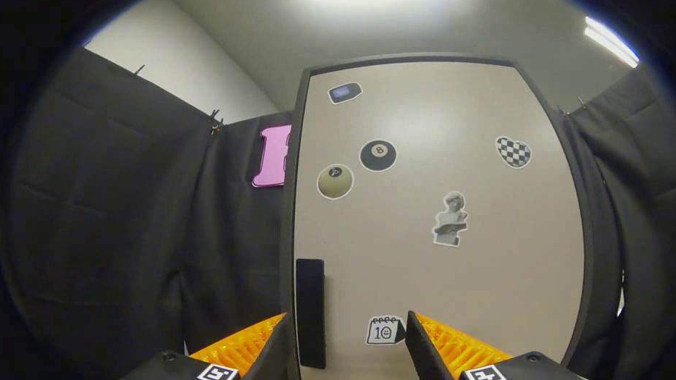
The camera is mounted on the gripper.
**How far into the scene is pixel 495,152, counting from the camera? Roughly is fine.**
Around 226mm.

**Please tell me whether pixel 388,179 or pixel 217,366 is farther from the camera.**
Pixel 388,179 is farther.

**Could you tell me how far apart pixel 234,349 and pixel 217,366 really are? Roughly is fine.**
Around 25mm, point to point.

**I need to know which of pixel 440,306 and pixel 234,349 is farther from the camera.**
I think pixel 440,306.

